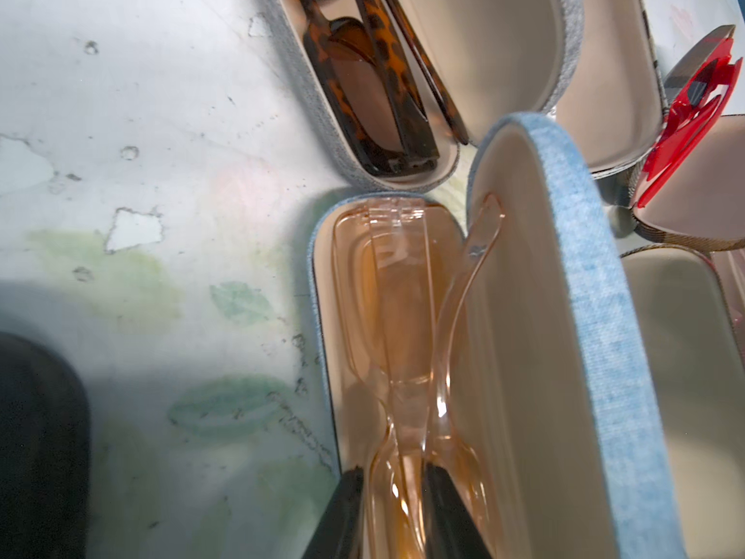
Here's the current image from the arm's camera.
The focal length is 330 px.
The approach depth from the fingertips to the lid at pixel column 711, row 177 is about 0.15m.
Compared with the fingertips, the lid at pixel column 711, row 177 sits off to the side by 0.20m right.
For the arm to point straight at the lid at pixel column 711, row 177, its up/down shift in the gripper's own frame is 0.05m up.
